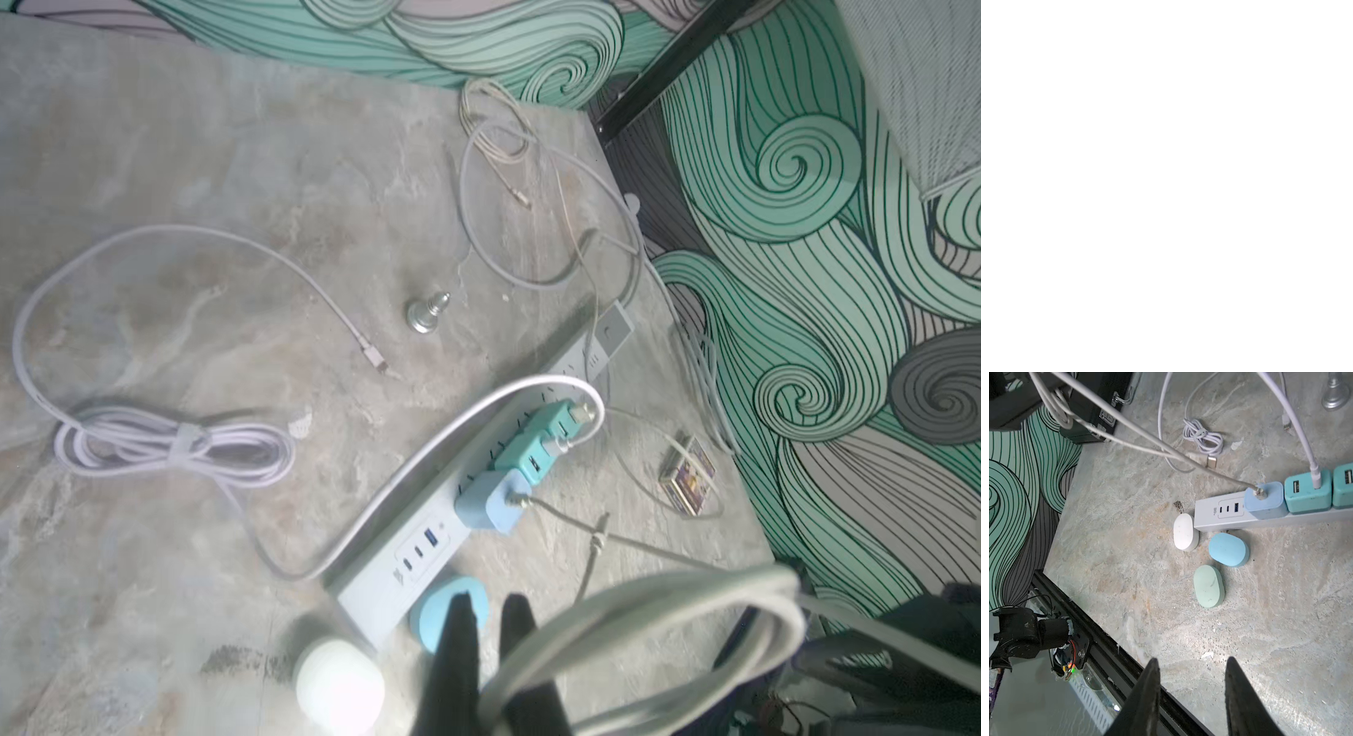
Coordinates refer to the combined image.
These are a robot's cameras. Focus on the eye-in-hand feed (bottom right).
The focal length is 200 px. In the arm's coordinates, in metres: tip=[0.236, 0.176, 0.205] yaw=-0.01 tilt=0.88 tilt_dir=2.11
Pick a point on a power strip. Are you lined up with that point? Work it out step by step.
Power strip: pixel (1300, 520)
Where the gripper would land if lowered vertically: (1273, 631)
Offset right in the picture: about 0.048 m
Offset up in the picture: about 0.126 m
Picture right, in the arm's axes = (cos(yaw), sin(yaw)) = (cos(-0.01), sin(-0.01)) = (1.000, -0.010)
Picture up, in the arm's axes = (-sin(yaw), cos(yaw)) = (0.010, 1.000)
Move = offset right * picture right + offset up * picture up = 0.048 * (1.000, -0.010) + 0.126 * (0.010, 1.000) = (0.049, 0.126) m
Target = tip + move = (0.236, 0.176) + (0.049, 0.126) = (0.285, 0.302) m
Distance to move = sqrt(0.049^2 + 0.126^2) = 0.135 m
Lined up (within 0.02 m)? 0.135 >= 0.02, so no
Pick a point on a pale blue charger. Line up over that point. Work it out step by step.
Pale blue charger: pixel (1264, 504)
Where the gripper would land if lowered vertically: (1273, 631)
Offset right in the picture: about 0.017 m, after correcting for the viewing angle (in raw pixels, the point is left of the landing spot)
Offset up in the picture: about 0.129 m
Picture right, in the arm's axes = (cos(yaw), sin(yaw)) = (cos(-0.01), sin(-0.01)) = (1.000, -0.010)
Picture up, in the arm's axes = (-sin(yaw), cos(yaw)) = (0.010, 1.000)
Move = offset right * picture right + offset up * picture up = 0.017 * (1.000, -0.010) + 0.129 * (0.010, 1.000) = (0.018, 0.129) m
Target = tip + move = (0.236, 0.176) + (0.018, 0.129) = (0.254, 0.305) m
Distance to move = sqrt(0.018^2 + 0.129^2) = 0.130 m
Lined up already (within 0.02 m)? 0.130 >= 0.02, so no
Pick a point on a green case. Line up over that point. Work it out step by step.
Green case: pixel (1207, 591)
Where the gripper would land if lowered vertically: (1273, 631)
Offset right in the picture: about -0.077 m
Offset up in the picture: about 0.048 m
Picture right, in the arm's axes = (cos(yaw), sin(yaw)) = (cos(-0.01), sin(-0.01)) = (1.000, -0.010)
Picture up, in the arm's axes = (-sin(yaw), cos(yaw)) = (0.010, 1.000)
Move = offset right * picture right + offset up * picture up = -0.077 * (1.000, -0.010) + 0.048 * (0.010, 1.000) = (-0.077, 0.049) m
Target = tip + move = (0.236, 0.176) + (-0.077, 0.049) = (0.159, 0.225) m
Distance to move = sqrt((-0.077)^2 + 0.049^2) = 0.091 m
Lined up already (within 0.02 m)? 0.091 >= 0.02, so no
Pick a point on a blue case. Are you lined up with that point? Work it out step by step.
Blue case: pixel (1228, 549)
Where the gripper would land if lowered vertically: (1273, 631)
Offset right in the picture: about -0.044 m
Offset up in the picture: about 0.101 m
Picture right, in the arm's axes = (cos(yaw), sin(yaw)) = (cos(-0.01), sin(-0.01)) = (1.000, -0.010)
Picture up, in the arm's axes = (-sin(yaw), cos(yaw)) = (0.010, 1.000)
Move = offset right * picture right + offset up * picture up = -0.044 * (1.000, -0.010) + 0.101 * (0.010, 1.000) = (-0.043, 0.101) m
Target = tip + move = (0.236, 0.176) + (-0.043, 0.101) = (0.193, 0.277) m
Distance to move = sqrt((-0.043)^2 + 0.101^2) = 0.110 m
Lined up (within 0.02 m)? 0.110 >= 0.02, so no
